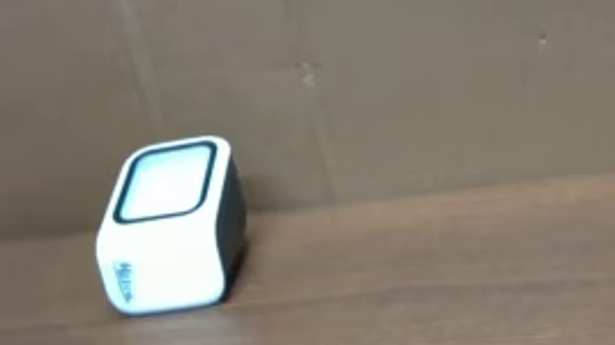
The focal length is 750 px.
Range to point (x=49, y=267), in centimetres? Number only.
68.1
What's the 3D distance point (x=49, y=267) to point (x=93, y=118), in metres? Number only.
0.138
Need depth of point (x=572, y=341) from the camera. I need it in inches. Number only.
15.8
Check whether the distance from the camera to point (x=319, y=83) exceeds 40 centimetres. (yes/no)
yes
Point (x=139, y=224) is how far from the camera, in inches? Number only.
21.6
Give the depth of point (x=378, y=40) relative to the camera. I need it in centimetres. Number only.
60.2
